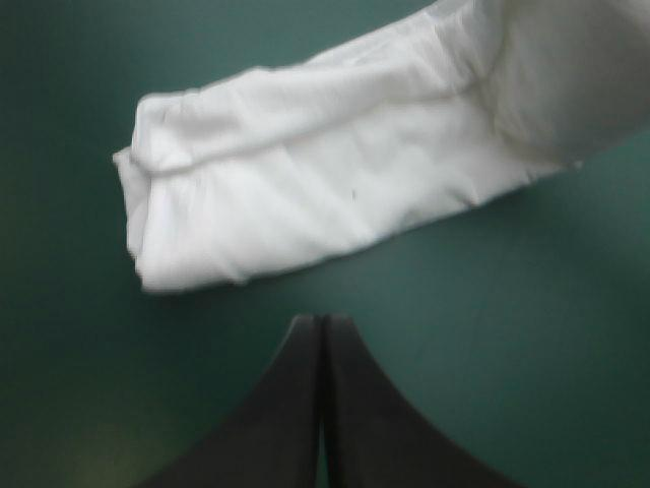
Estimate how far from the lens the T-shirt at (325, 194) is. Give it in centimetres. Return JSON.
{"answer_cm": 30.9}
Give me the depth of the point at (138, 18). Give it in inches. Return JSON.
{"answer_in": 13.1}
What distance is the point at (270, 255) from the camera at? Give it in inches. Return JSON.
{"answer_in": 11.9}
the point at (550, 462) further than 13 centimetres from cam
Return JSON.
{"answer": true}
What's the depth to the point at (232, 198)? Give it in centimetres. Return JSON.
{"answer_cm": 29.8}
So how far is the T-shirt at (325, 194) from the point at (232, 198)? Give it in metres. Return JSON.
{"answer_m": 0.057}
